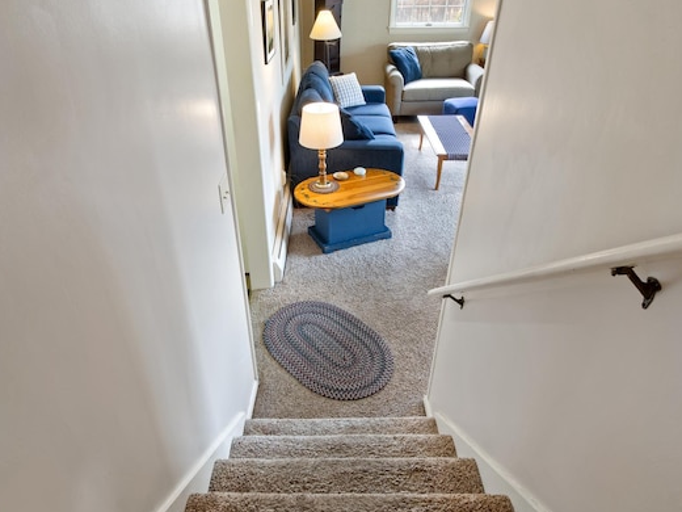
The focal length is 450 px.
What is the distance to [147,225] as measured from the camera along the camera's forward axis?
100 centimetres

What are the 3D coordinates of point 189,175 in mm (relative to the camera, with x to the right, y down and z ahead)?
(-442, -235, 1295)

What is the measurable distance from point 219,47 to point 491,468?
236cm

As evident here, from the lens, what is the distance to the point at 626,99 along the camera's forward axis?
2.62 feet

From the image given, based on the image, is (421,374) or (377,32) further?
(377,32)

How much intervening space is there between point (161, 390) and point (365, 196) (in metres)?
2.64

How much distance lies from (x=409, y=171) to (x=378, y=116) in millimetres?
732

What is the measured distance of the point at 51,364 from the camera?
68 cm

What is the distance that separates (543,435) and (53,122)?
49.2 inches

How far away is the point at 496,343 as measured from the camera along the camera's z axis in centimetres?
143

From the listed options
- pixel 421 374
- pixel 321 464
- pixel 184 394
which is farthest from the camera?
pixel 421 374

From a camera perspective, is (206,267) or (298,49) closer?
(206,267)

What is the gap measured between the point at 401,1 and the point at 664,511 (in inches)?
272

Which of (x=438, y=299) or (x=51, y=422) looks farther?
(x=438, y=299)

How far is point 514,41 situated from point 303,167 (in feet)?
9.71

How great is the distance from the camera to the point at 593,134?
2.91 ft

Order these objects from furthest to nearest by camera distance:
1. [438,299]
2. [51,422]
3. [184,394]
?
[438,299] → [184,394] → [51,422]

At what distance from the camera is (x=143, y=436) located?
1.02 meters

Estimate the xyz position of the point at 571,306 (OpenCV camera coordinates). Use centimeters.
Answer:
(50, 11, 100)

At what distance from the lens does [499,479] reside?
4.66 feet

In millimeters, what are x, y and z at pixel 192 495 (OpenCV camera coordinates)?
(-436, 700, 1305)

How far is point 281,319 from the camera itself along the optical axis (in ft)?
9.83

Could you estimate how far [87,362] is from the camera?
2.57ft
